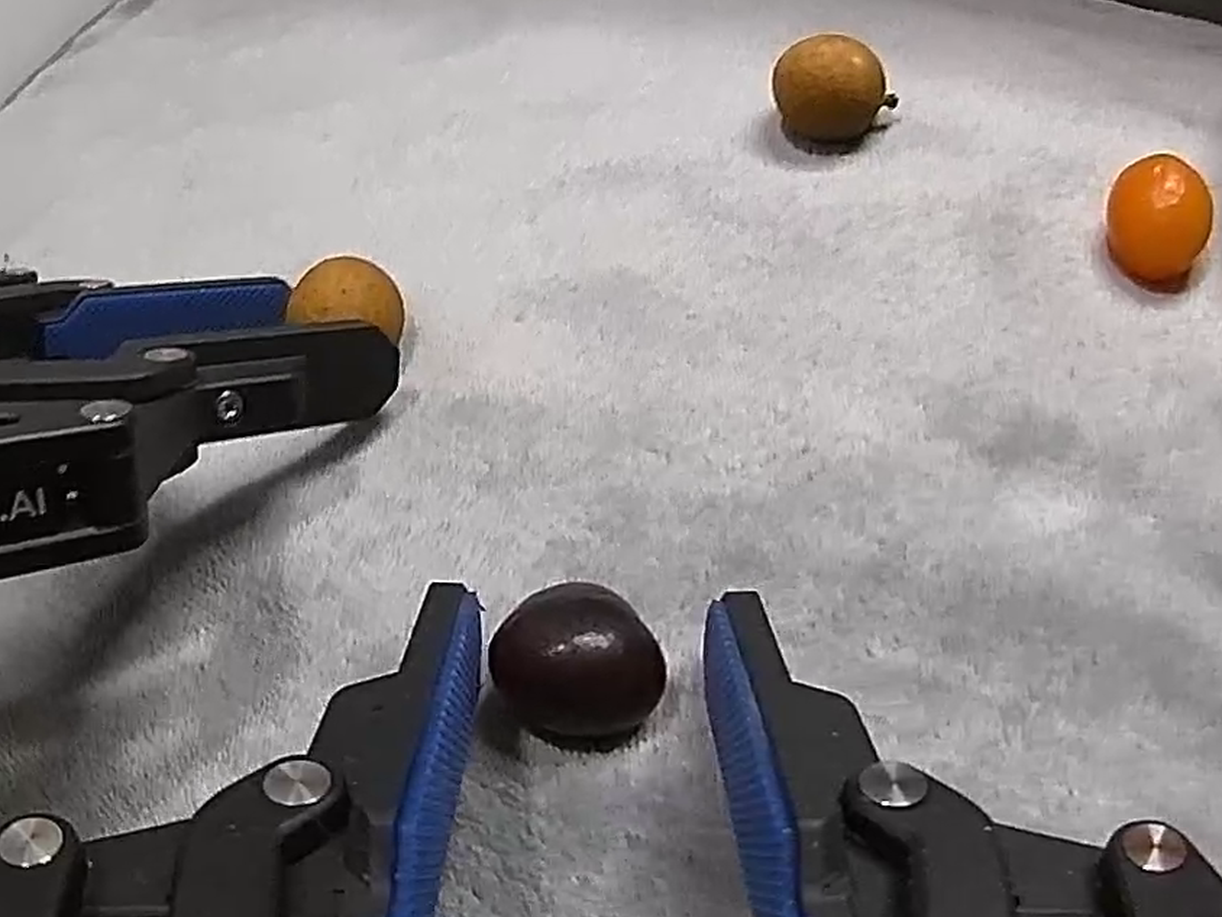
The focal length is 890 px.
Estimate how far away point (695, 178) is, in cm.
20.3
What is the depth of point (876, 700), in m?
0.117
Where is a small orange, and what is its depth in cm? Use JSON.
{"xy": [1157, 203], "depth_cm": 15.0}
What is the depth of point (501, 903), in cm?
10.6
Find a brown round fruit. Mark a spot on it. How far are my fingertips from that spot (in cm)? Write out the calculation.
Where the fingertips would meet: at (588, 635), depth ≈ 12.9 cm
Brown round fruit: at (345, 287), depth ≈ 17.4 cm
Forward = object depth − fingertip depth = 17.4 − 12.9 = 4.5 cm
Right of the fingertips ≈ -4.8 cm
Down from the fingertips ≈ -5.7 cm
Distance = √(forward² + right² + down²) = √(4.5² + (-4.8)² + (-5.7)²) = 8.7 cm
